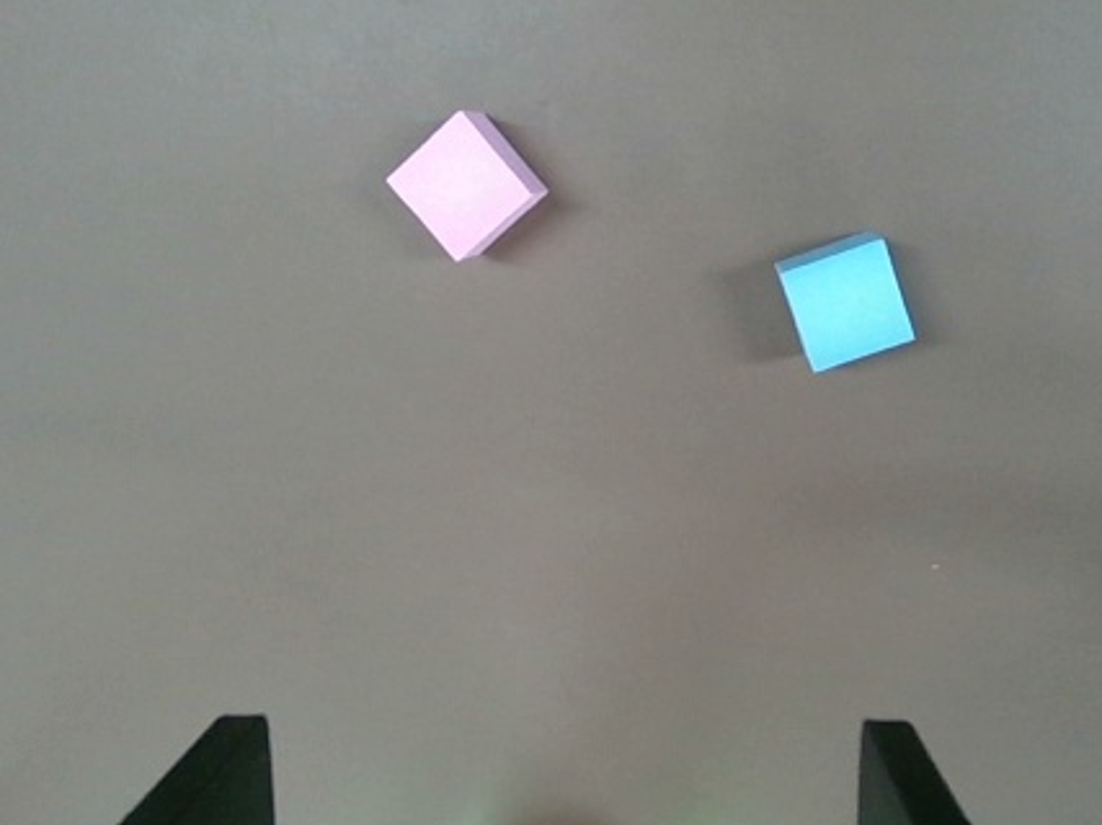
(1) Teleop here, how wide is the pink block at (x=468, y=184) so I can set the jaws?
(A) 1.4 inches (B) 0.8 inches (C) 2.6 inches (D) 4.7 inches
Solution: C
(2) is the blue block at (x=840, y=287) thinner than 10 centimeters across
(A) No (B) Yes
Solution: B
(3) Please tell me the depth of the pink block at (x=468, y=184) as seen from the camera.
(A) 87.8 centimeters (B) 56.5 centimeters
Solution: B
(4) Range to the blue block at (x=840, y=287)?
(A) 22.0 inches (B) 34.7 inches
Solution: A
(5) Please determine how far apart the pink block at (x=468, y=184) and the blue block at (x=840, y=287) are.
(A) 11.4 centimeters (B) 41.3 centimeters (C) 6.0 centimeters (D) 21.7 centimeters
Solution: D
